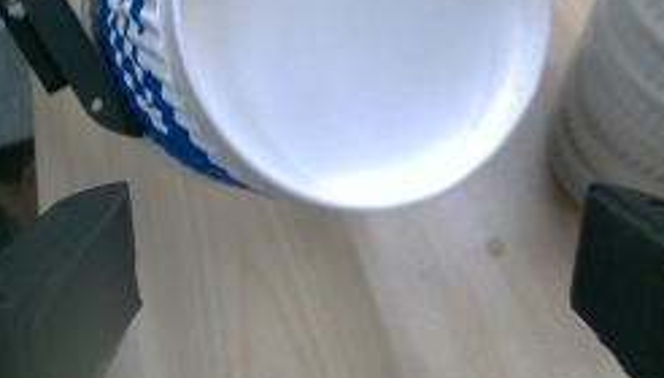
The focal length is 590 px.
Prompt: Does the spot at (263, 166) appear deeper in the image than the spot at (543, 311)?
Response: no

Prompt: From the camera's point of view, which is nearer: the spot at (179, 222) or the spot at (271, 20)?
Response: the spot at (271, 20)

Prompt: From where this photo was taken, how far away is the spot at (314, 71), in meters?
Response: 0.072 meters

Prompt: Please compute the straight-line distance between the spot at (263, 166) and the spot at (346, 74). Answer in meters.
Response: 0.016 meters

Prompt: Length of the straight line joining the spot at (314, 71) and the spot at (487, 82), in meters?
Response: 0.024 meters

